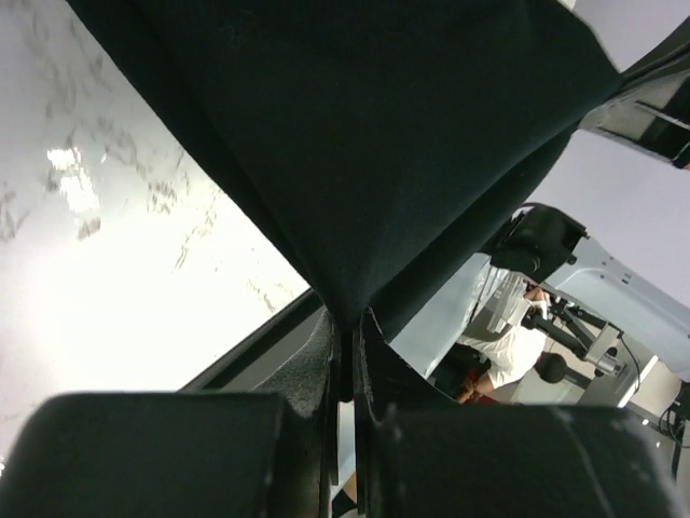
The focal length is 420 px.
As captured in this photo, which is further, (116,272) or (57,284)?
(116,272)

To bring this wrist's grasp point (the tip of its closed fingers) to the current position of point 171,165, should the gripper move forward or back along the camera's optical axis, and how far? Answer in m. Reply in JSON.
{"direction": "forward", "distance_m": 0.044}

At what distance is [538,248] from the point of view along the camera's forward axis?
0.501 meters

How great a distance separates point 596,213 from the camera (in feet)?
2.468

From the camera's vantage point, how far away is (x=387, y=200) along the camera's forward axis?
5.90 inches

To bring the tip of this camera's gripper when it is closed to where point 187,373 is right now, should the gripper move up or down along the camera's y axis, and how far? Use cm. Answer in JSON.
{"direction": "down", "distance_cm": 5.5}

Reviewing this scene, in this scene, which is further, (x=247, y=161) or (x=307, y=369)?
(x=247, y=161)

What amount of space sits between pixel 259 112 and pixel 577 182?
0.758 m

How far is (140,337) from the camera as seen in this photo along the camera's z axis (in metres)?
0.226

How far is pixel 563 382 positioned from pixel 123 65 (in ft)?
11.530

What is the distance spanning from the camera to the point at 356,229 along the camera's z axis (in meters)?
0.141

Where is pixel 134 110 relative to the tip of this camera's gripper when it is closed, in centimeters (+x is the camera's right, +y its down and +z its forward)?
(-8.5, -7.9, 1.9)

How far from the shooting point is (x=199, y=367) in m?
0.282

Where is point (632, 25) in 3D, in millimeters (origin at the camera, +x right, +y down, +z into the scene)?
(407, -340, 605)

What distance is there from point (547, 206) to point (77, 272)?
1.643 feet

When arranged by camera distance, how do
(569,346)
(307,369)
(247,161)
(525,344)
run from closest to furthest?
(307,369) < (247,161) < (569,346) < (525,344)

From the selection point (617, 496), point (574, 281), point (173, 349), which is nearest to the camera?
point (617, 496)

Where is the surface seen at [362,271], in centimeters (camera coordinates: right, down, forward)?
(0.4, 0.3, 13.5)

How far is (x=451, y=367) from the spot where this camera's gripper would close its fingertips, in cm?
326.5

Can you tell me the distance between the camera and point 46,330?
7.10 inches

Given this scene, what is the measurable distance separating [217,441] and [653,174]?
0.826 metres

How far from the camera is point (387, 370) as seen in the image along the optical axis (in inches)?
3.46

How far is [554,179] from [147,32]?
2.558 feet

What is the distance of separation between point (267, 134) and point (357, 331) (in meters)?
0.074

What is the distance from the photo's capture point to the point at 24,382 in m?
0.183

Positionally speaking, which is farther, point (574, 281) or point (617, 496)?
point (574, 281)

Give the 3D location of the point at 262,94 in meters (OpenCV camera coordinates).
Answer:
(-0.031, -0.058, 0.146)
